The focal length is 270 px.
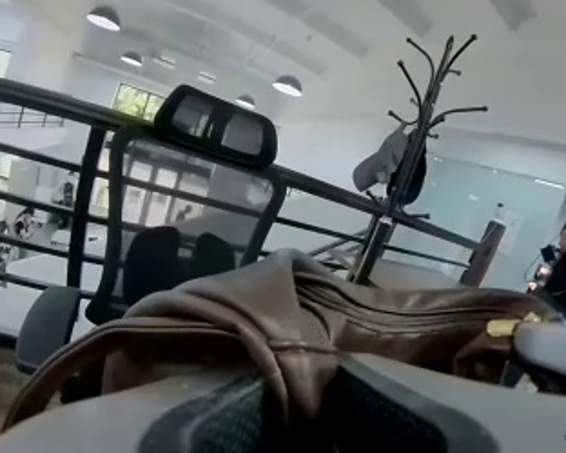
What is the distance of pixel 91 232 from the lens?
40.65 inches

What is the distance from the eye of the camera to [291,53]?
174.56 inches

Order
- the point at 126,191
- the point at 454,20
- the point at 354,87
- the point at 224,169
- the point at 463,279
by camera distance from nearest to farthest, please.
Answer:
1. the point at 126,191
2. the point at 224,169
3. the point at 463,279
4. the point at 454,20
5. the point at 354,87

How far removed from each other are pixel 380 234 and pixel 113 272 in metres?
0.854

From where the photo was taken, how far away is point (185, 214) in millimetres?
744

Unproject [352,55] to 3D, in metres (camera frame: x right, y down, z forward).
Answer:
(1.146, -2.901, 4.035)

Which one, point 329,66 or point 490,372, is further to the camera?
point 329,66

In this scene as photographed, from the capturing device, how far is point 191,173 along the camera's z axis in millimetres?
740

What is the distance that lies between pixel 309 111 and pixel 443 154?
2.726m

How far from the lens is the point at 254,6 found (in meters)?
3.568

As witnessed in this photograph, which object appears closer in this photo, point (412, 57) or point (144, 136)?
point (144, 136)

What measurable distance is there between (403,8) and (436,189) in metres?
2.698

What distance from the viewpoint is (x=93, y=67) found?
4705 millimetres

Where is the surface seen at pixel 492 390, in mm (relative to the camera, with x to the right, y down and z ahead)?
(62, 51, 63)

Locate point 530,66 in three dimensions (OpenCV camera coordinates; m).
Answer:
(2.833, -1.853, 2.143)

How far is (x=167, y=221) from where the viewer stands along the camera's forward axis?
2.365ft

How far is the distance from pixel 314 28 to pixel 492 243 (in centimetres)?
393.3

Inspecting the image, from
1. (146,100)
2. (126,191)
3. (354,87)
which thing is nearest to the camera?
(126,191)

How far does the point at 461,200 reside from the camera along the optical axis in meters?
3.602

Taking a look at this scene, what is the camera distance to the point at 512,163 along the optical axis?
2.972 meters

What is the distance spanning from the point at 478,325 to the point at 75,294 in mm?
654

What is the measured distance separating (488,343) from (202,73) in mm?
6534

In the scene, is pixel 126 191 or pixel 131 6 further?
pixel 131 6
